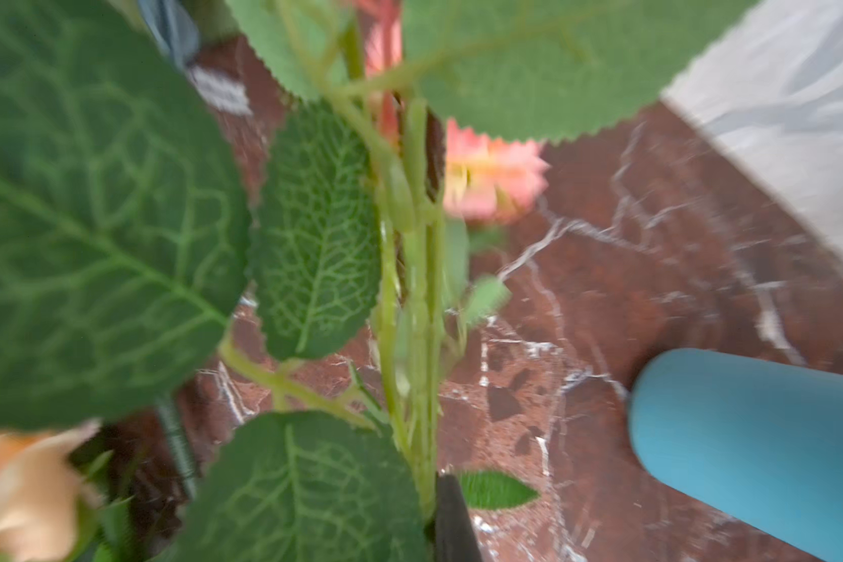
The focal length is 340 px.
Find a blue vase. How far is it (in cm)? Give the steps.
Location: (784, 443)
Opposite edges: (766, 531), (797, 367)
Size in pixels = √((797 − 766)² + (531 − 367)²) = 167 px
Actual size ≈ 8.8 cm
Distance = focal length × actual size ÷ size in pixels = 340 × 8.8 ÷ 167 = 17.9 cm
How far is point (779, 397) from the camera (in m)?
0.184
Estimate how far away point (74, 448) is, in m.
0.136
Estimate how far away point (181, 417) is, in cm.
18.9
